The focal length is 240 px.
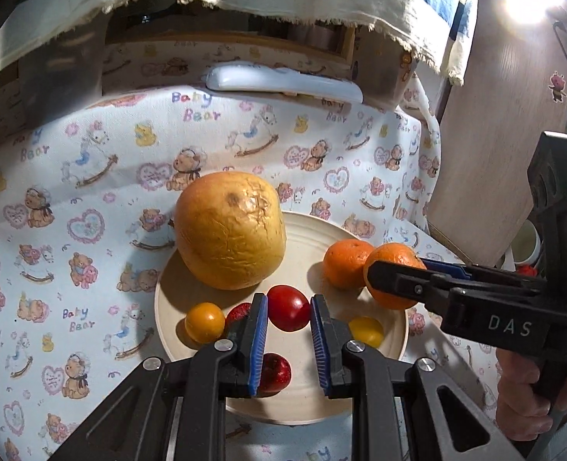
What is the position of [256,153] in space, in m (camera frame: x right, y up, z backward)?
(-0.023, 0.066, -0.196)

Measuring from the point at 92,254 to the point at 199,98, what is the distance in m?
0.156

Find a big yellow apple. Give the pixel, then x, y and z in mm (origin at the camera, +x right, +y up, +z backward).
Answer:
[229,231], at (-31, 0, -135)

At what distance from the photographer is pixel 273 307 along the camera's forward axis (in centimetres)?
11.7

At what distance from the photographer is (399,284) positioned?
120 mm

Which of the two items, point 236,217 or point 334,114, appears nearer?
point 236,217

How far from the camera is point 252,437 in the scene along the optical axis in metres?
0.103

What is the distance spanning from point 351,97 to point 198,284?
21.0 centimetres

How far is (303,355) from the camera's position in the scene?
0.494ft

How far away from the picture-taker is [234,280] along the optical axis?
148mm

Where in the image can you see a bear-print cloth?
(75,198)

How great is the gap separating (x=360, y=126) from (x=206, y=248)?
20.8 cm

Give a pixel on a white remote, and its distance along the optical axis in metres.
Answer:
(283, 82), 0.158 metres

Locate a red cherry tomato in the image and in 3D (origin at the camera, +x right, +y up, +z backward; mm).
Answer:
(289,308), at (3, -39, -115)

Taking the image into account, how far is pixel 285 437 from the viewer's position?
0.105 m

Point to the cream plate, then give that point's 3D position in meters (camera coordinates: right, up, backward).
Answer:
[307,229], at (0.024, 0.001, -0.244)

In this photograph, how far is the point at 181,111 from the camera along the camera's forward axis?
14.0 centimetres

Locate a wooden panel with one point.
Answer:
(496, 148)

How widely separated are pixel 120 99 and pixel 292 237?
0.200 m

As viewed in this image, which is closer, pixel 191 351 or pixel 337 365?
pixel 337 365

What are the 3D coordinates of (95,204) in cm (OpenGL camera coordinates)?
(-14.4, 2.1, -13.8)

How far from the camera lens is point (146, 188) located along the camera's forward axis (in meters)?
0.159

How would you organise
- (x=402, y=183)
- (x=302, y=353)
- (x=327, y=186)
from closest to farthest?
(x=302, y=353) < (x=327, y=186) < (x=402, y=183)
